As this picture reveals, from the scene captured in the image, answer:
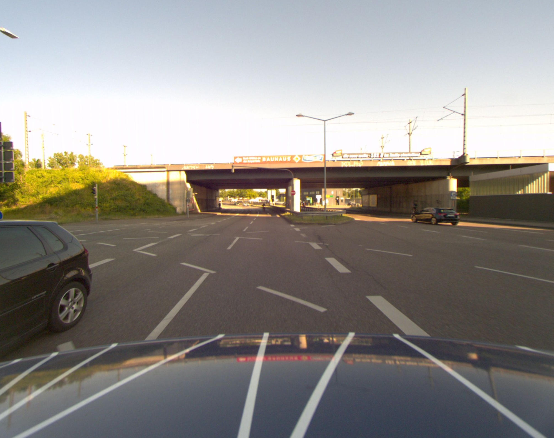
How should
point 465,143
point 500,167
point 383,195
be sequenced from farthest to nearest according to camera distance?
point 383,195, point 500,167, point 465,143

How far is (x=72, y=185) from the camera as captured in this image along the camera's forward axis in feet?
100

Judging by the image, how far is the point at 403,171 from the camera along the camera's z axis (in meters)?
34.1

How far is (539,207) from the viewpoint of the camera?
75.6ft

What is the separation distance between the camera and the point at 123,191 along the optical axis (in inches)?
1200

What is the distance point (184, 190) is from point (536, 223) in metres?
37.0

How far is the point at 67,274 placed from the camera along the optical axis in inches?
124

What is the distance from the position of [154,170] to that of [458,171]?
134 ft

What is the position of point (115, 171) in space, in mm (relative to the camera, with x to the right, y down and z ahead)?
(-22705, -6676, 34133)

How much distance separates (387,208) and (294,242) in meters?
42.5

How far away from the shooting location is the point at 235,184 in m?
47.6

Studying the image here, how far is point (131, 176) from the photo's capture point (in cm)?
3512

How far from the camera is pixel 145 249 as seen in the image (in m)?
9.43

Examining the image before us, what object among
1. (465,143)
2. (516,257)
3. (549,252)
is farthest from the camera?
(465,143)

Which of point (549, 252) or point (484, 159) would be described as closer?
point (549, 252)

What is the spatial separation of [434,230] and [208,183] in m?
35.0

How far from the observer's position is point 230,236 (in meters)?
12.9

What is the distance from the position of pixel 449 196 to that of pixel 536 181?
399 inches

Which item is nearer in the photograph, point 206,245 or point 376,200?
point 206,245

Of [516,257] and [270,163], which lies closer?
[516,257]

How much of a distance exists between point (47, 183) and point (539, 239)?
45.9 metres

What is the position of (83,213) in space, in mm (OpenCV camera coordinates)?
(-19926, -584, 25061)

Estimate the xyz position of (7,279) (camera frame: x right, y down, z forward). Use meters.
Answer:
(-2.71, 0.61, 2.45)
